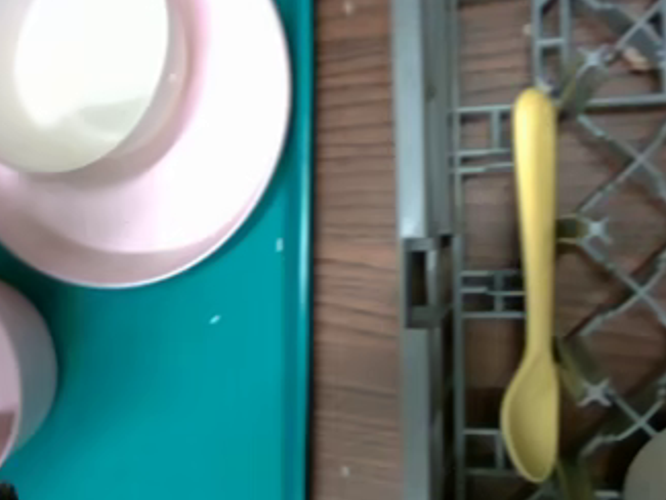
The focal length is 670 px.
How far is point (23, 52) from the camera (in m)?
0.345
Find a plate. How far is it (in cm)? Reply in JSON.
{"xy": [111, 226], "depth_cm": 34.3}
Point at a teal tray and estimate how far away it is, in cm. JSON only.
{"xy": [156, 474], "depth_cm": 35.2}
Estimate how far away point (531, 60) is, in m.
0.288
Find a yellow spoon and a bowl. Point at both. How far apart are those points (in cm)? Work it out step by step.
Yellow spoon: pixel (531, 404), depth ≈ 26.7 cm
Bowl: pixel (56, 31), depth ≈ 34.1 cm
Gap in the image plane ≈ 28.6 cm
Depth gap = 34.1 - 26.7 = 7.4 cm
Total distance = √(gap in the image plane² + depth gap²) = √(28.6² + 7.4²) = 29.5 cm
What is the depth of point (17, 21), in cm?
34.0
